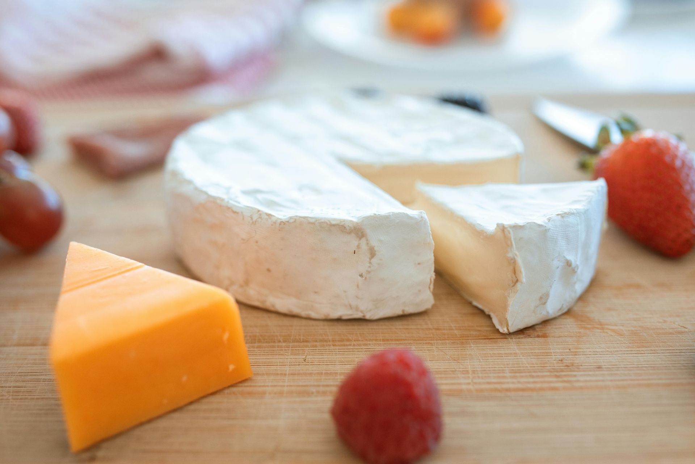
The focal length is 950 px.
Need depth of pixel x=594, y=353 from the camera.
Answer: Close to 25.1 cm.
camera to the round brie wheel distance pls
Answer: 26.9 cm or so.
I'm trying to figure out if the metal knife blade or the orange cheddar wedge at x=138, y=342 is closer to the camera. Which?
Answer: the orange cheddar wedge
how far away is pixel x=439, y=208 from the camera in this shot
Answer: It's 27.2 cm away.
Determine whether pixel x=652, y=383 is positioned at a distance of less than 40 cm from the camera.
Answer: Yes
